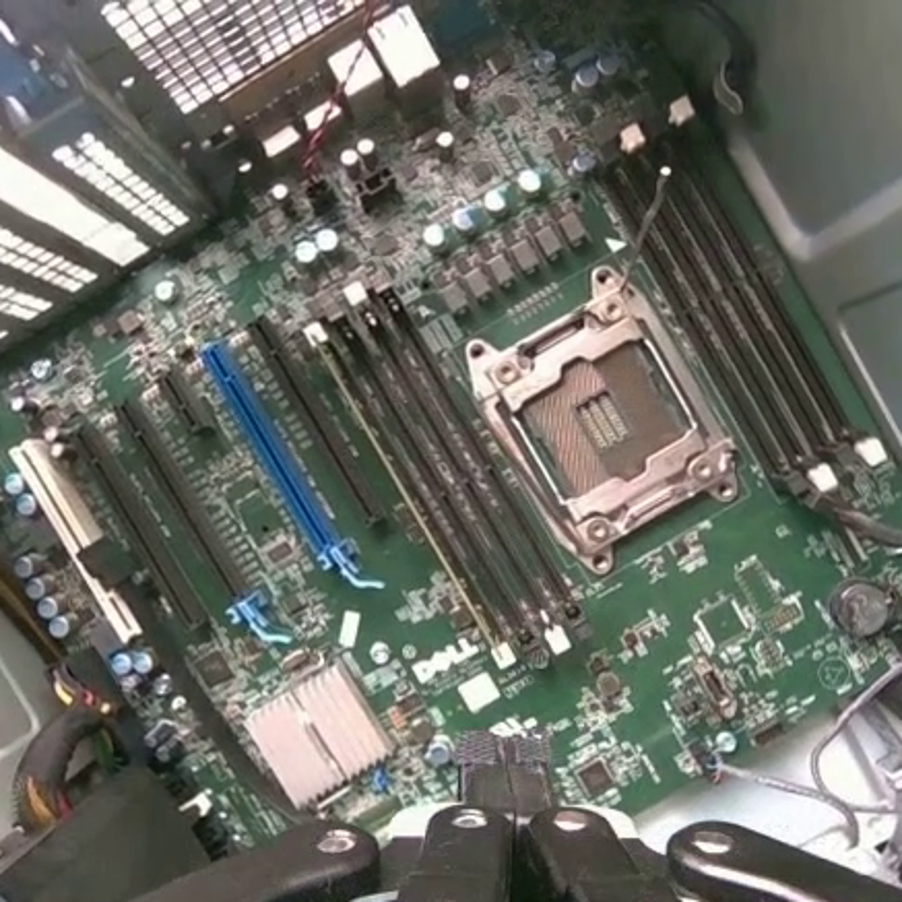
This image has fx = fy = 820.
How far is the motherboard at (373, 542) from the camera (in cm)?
32.1
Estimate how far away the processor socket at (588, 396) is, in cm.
31.3
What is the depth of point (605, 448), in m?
0.31
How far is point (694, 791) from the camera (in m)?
0.34
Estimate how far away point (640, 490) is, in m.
0.31
